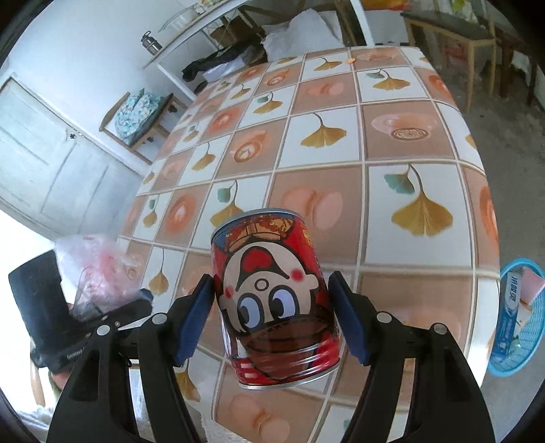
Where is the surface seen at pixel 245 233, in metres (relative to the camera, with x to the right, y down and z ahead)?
(-0.012, 0.004, 0.105)

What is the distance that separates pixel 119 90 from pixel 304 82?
1.670 metres

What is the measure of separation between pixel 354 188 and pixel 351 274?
74mm

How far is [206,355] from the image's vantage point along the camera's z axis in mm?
168

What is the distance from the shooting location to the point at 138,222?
1.161 ft

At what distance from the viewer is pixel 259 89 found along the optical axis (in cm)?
35.0

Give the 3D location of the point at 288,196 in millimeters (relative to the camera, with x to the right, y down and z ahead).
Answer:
(18, -28, 202)

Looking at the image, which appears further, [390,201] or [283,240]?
[390,201]

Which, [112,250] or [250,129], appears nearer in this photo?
[112,250]

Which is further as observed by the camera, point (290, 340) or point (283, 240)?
point (283, 240)

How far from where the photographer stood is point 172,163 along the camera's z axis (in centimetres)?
38.4

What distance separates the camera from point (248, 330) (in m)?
0.084

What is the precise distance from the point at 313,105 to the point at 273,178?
0.414ft

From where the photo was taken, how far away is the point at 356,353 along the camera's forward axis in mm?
67

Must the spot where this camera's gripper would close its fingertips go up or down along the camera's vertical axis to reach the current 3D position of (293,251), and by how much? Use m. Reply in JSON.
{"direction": "up", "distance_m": 0.024}

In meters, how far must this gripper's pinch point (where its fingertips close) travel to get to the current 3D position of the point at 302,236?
0.039

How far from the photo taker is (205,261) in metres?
0.220

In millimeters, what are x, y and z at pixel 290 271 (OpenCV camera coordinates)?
(9, 21, 94)

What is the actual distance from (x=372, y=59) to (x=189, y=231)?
0.392 m

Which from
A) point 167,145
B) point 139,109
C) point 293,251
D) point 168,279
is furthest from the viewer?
point 139,109

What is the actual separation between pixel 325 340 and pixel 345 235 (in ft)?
0.304

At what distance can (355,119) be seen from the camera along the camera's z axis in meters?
0.202

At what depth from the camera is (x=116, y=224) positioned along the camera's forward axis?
1454 millimetres

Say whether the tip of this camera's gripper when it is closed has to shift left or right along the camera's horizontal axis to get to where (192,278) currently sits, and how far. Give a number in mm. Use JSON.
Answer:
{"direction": "left", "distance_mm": 88}

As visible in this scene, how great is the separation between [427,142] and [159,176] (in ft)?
1.493

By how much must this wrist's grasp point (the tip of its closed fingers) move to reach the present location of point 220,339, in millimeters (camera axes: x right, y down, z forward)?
(-47, 69, 40)

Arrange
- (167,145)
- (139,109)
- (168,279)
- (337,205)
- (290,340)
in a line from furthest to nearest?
(139,109), (167,145), (168,279), (337,205), (290,340)
